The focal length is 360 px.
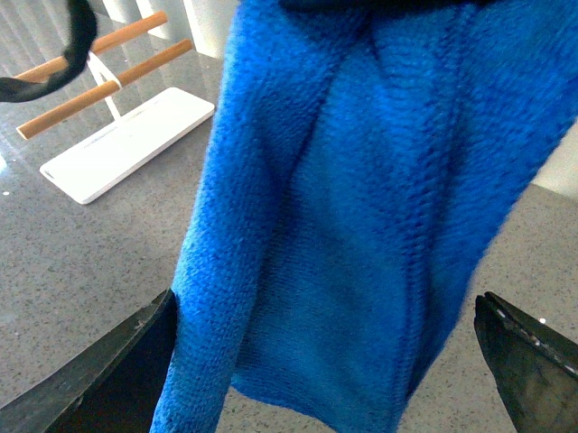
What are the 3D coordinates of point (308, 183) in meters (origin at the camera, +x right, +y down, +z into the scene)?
(0.005, -0.009, 0.088)

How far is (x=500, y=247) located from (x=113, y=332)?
1.371ft

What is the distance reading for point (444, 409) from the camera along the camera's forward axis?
0.970 ft

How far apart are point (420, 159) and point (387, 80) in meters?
0.02

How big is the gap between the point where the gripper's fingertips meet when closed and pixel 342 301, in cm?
0.8

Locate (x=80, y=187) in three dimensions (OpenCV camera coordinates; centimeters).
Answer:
(-27.0, -4.4, 46.4)

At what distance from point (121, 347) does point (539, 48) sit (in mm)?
98

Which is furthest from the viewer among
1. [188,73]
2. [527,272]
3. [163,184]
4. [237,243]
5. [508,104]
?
[188,73]

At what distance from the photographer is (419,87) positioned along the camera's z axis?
6.7 centimetres

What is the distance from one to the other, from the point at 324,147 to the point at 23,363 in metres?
0.38

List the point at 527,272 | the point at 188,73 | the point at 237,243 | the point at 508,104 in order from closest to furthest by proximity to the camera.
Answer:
the point at 508,104
the point at 237,243
the point at 527,272
the point at 188,73

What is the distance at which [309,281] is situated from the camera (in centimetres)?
10.5

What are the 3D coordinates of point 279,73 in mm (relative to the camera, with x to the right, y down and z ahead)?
(-2, -31, 76)

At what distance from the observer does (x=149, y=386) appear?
84 mm

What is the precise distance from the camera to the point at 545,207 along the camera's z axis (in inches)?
16.81

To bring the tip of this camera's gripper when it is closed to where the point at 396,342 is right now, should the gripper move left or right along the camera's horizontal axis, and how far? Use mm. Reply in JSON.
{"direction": "right", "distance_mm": 20}

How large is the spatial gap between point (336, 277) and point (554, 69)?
0.214 feet

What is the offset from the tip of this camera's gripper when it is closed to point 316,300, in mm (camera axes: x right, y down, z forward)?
(0, 1, 7)

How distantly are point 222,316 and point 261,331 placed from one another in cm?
3.1

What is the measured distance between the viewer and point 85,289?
376mm

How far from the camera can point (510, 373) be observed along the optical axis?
3.37 inches

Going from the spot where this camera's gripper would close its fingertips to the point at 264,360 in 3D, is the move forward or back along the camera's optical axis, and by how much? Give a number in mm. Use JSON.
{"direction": "forward", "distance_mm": 25}

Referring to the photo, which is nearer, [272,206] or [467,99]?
[467,99]

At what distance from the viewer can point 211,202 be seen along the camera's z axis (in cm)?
8.7

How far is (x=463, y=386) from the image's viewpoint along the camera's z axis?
0.31 m

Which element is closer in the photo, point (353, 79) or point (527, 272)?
point (353, 79)
